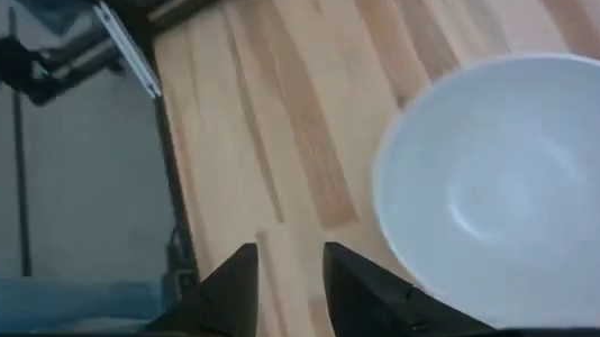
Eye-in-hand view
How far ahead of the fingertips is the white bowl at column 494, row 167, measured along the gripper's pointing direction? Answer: 8.0 in
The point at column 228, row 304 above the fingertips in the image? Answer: no
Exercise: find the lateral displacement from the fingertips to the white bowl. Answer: right 7.7 in
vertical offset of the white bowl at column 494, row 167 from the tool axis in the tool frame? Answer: down 1.3 in
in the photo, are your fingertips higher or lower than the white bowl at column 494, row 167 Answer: lower
